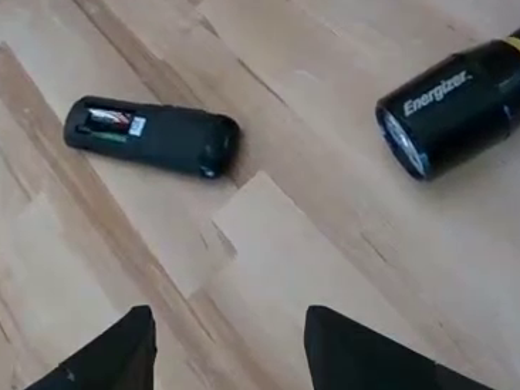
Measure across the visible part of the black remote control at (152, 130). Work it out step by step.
Physical size ≈ 3.8 cm
Opposite edges: (145, 163), (158, 106)
Size in the image = √((158 - 145)² + (163 - 106)²) = 58 px
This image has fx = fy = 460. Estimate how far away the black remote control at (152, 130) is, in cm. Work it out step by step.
Distance = focal length × physical size / size in the image = 460 × 3.8 / 58 = 30.1 cm
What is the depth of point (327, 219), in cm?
26.0
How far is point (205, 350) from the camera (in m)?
0.275
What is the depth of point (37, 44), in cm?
39.8
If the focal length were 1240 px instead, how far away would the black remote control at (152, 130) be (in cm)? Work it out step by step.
Distance = focal length × physical size / size in the image = 1240 × 3.8 / 58 = 81.2 cm
